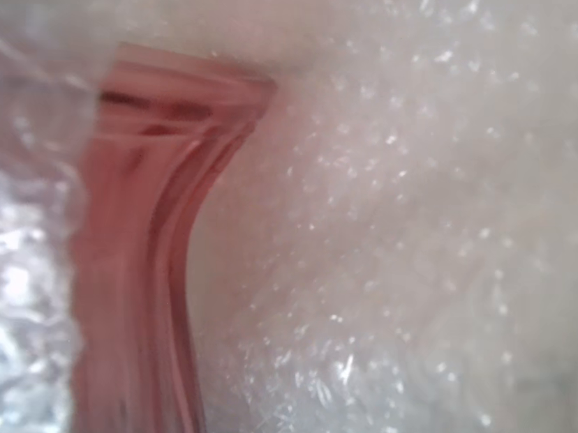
[request] How far off is point column 361, row 206 from whoever took this picture? In centimetres, please. A rough figure will do.
[reply] Around 11 centimeters.
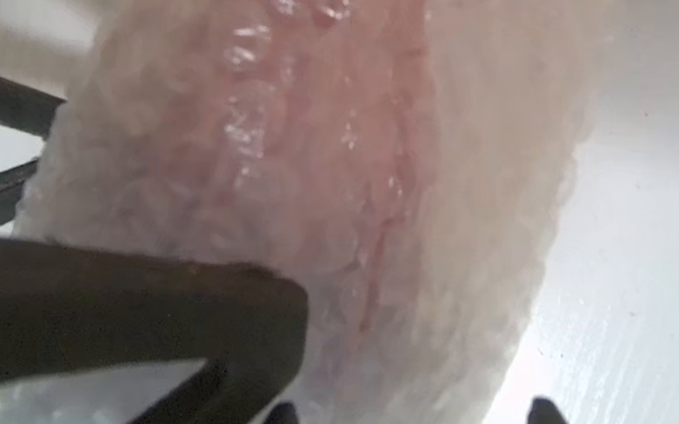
[request] How far off is point column 618, row 109 from whoever took this picture? In centimetres, please. A rough figure will do.
[reply] Around 18 centimeters.
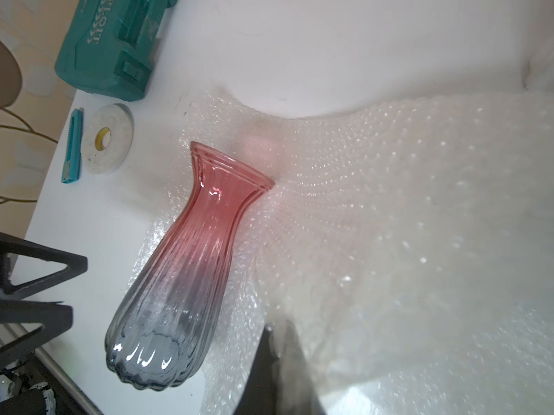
[request] How far off is point column 49, row 352 from whoever took this picture? In centimetres, please. A rough figure will do.
[reply] Around 39 centimeters.
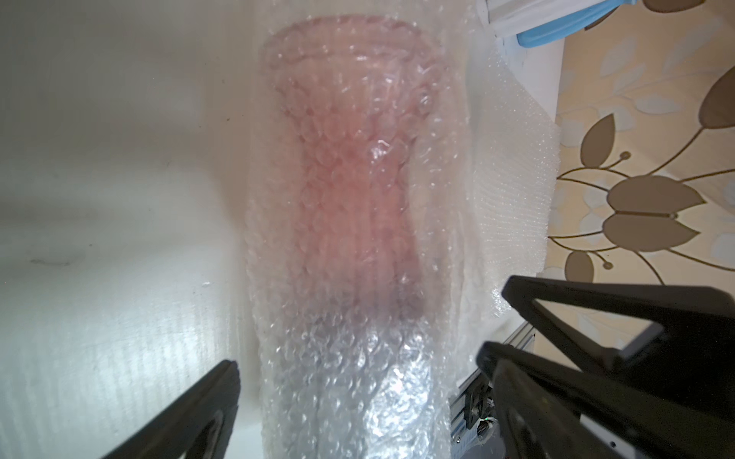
[request] How far off is point column 237, row 107 from whoever took this picture? In centimetres, please. A rough figure will do.
[reply] Around 15 centimeters.
